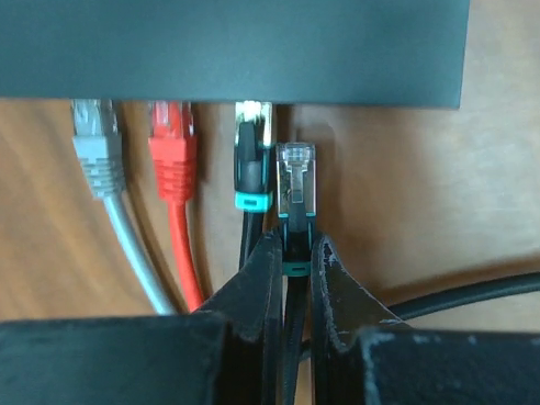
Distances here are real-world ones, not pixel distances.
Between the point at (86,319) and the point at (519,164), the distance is 5 inches.
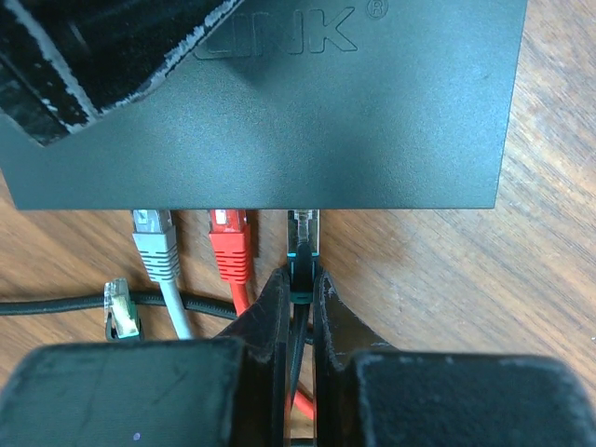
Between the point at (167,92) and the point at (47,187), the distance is 2 inches.
